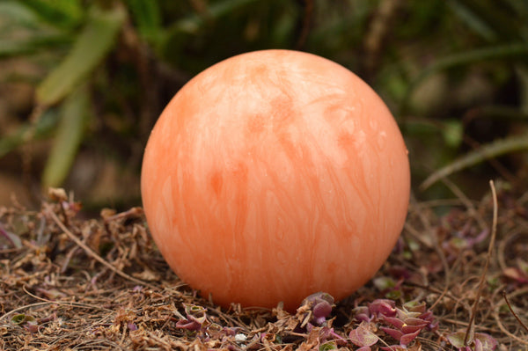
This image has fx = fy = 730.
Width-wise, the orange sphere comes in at 0.109m.
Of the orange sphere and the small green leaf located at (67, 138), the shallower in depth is the orange sphere.
